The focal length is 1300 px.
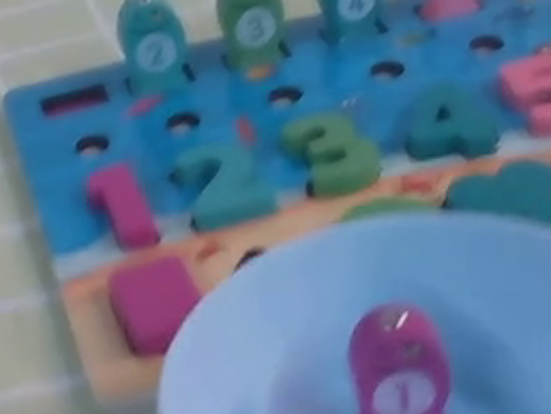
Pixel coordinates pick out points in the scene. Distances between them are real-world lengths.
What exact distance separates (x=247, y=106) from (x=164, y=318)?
12.0 centimetres

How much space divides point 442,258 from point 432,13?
185 millimetres

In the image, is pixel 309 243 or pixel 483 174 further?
pixel 483 174

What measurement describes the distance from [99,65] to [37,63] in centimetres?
2.6

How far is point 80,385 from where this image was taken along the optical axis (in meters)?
0.357

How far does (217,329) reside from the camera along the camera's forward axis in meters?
0.310

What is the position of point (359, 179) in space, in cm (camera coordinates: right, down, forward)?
(2.6, -0.9, 40.6)

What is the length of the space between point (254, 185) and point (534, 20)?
0.474ft

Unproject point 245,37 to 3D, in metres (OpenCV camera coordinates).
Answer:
(-0.011, -0.062, 0.472)

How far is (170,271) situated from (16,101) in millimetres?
132

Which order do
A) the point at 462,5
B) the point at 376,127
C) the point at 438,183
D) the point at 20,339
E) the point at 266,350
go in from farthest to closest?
the point at 462,5 → the point at 376,127 → the point at 438,183 → the point at 20,339 → the point at 266,350

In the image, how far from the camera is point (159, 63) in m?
0.466

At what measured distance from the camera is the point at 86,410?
0.349m

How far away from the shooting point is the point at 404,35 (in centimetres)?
48.6

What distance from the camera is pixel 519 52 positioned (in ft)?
1.539

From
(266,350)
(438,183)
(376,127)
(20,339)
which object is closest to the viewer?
(266,350)

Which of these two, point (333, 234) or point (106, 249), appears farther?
point (106, 249)

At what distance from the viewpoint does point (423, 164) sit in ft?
1.372

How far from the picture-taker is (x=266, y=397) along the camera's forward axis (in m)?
0.326

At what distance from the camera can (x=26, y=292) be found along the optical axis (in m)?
0.392

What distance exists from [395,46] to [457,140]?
7.5 cm

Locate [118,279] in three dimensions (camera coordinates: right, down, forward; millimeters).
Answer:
(-45, 21, 374)

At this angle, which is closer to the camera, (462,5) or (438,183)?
(438,183)
